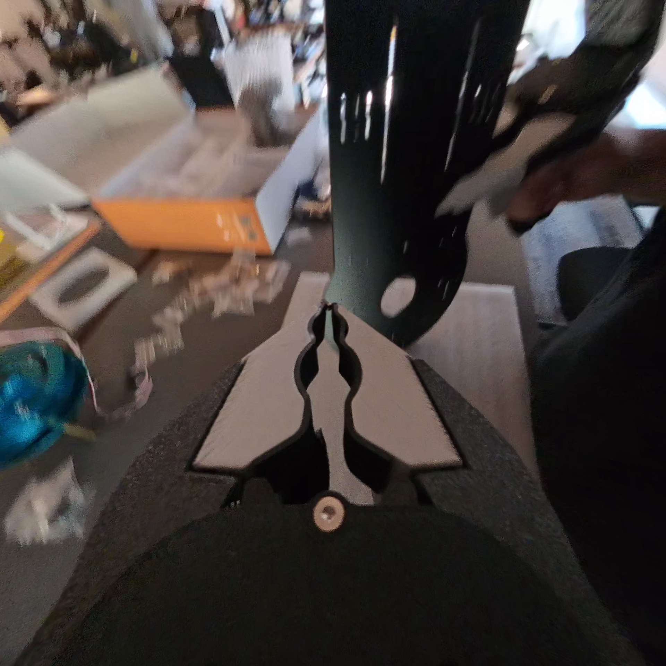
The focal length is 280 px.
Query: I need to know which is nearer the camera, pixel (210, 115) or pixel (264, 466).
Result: pixel (264, 466)
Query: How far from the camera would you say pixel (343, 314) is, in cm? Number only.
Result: 12.2
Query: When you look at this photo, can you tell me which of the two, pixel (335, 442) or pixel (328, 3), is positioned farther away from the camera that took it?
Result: pixel (335, 442)
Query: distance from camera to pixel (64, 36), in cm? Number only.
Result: 383.8
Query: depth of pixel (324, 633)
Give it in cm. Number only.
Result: 3.9
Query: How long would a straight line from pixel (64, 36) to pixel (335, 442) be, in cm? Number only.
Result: 661.5
